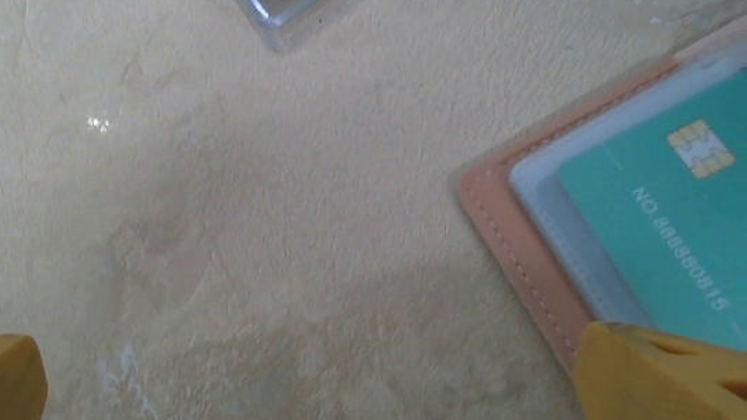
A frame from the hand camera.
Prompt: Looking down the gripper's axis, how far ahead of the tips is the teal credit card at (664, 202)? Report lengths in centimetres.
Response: About 2.9 cm.

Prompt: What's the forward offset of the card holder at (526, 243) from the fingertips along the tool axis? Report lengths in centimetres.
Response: The card holder at (526, 243): 3.7 cm.

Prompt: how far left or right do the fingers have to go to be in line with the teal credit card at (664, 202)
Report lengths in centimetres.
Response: Roughly 7.7 cm to the right.

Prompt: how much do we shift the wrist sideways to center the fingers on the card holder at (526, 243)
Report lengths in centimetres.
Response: Approximately 5.3 cm to the right.

